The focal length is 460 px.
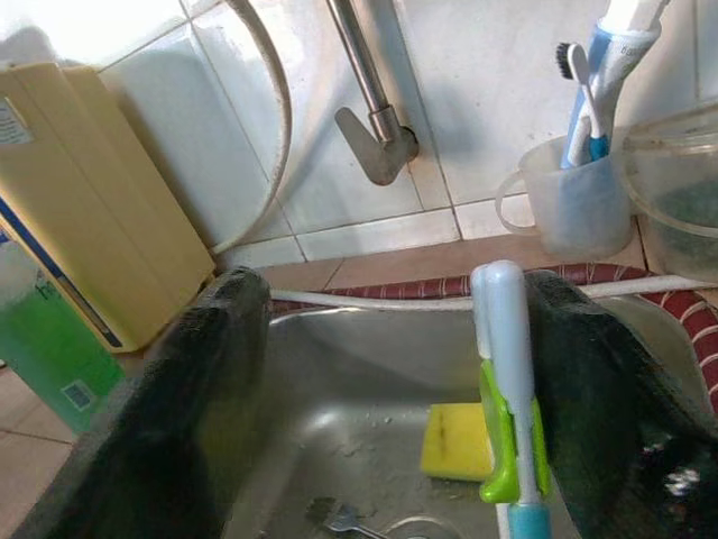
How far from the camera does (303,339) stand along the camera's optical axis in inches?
18.57

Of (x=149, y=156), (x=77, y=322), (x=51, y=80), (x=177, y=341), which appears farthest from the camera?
(x=149, y=156)

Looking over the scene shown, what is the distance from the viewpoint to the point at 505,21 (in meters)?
0.33

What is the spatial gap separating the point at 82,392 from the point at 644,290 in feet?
1.42

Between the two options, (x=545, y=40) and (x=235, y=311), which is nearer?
(x=235, y=311)

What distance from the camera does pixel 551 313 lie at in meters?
0.08

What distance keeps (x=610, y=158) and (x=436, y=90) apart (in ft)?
0.49

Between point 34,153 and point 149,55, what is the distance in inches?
6.11

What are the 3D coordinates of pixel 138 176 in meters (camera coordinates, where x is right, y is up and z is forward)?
(-0.240, 0.095, 0.487)

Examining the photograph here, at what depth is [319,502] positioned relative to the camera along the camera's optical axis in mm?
445

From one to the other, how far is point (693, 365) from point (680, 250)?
0.227 feet

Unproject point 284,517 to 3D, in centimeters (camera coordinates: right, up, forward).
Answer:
(-7.5, -24.8, 44.3)

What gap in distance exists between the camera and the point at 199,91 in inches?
18.44

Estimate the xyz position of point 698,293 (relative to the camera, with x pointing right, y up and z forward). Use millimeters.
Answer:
(208, -18, 278)

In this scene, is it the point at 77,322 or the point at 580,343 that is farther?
the point at 77,322

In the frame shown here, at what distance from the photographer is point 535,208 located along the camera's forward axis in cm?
34.9

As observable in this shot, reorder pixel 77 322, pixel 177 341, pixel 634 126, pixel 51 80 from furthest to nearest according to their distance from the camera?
pixel 51 80
pixel 77 322
pixel 634 126
pixel 177 341

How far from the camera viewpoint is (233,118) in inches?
18.51

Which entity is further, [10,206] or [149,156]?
[149,156]

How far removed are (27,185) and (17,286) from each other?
0.10m

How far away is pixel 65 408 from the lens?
37.0 cm

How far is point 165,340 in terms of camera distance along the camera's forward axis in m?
0.07
